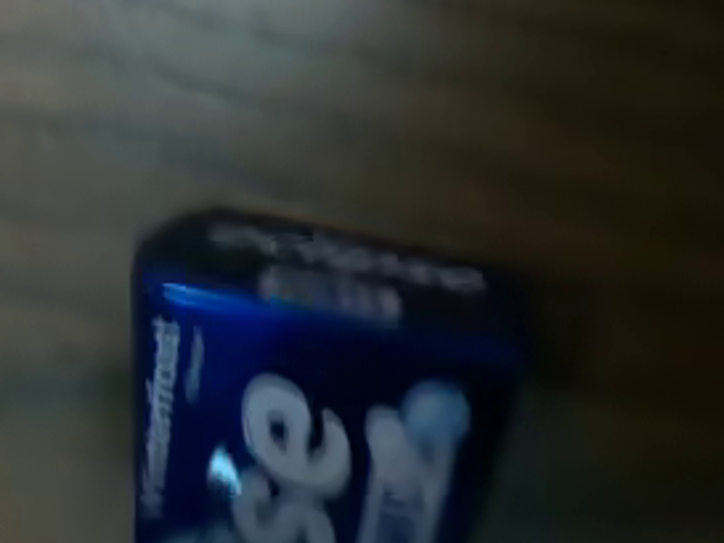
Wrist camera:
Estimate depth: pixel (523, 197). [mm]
~94 millimeters
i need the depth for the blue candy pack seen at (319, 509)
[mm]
~86 millimeters
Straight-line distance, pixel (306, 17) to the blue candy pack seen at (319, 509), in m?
~0.051 meters
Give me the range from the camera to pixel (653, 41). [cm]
~8.7 centimeters
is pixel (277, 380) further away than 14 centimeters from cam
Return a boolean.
False
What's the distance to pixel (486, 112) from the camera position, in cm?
~9.2 centimeters
